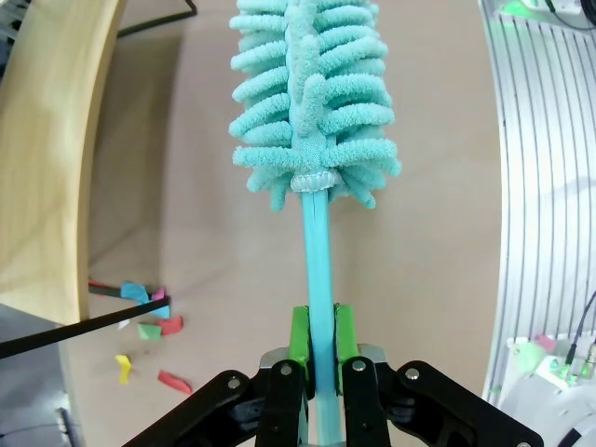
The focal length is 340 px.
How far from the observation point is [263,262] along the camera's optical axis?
378 millimetres

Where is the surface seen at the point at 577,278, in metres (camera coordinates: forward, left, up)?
(0.437, -0.472, -0.085)

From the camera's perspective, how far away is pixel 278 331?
373mm

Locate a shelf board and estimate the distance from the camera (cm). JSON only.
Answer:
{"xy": [51, 140], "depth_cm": 24.5}

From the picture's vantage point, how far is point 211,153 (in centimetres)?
39.1

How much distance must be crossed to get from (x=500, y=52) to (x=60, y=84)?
65.1 centimetres

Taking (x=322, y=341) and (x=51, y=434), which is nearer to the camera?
(x=322, y=341)

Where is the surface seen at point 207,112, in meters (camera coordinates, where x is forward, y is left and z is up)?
(0.393, 0.118, 0.146)

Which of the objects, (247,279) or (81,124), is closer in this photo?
(81,124)

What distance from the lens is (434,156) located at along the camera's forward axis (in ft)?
1.15

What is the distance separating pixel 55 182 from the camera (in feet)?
0.80

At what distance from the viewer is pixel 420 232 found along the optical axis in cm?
35.2

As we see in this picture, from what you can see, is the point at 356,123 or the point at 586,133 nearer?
the point at 356,123

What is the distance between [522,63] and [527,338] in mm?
477

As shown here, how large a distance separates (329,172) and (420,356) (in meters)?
0.31

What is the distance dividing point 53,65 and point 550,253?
28.54 inches

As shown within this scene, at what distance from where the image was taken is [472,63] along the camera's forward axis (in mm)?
344

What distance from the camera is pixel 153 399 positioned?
0.40 m
